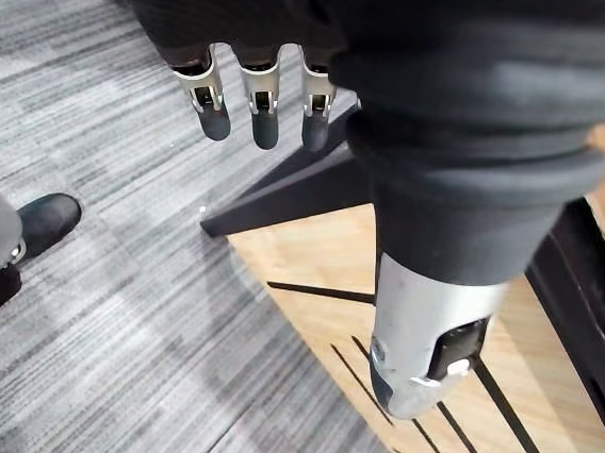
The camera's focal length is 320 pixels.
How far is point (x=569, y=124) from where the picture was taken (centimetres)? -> ~5.2 centimetres
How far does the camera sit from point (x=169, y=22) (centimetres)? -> ~7.9 centimetres
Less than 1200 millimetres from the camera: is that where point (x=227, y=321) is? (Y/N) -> Y
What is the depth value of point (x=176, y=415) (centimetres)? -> ~57.8 centimetres
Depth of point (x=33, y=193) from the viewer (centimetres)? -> ~53.2 centimetres
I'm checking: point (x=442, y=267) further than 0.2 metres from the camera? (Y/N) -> N
